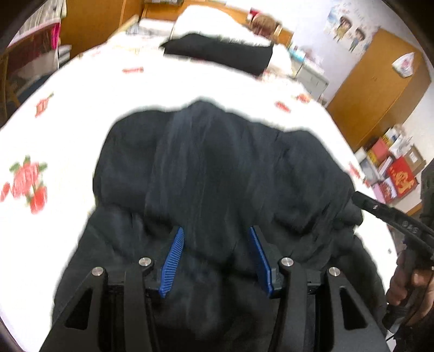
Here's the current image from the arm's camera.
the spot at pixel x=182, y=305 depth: 0.112 m.
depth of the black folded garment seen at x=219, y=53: 0.605 m.
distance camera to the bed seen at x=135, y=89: 0.364 m.
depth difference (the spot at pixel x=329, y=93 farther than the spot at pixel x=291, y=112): 1.016 m.
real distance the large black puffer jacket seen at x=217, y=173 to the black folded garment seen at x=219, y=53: 0.747 m.
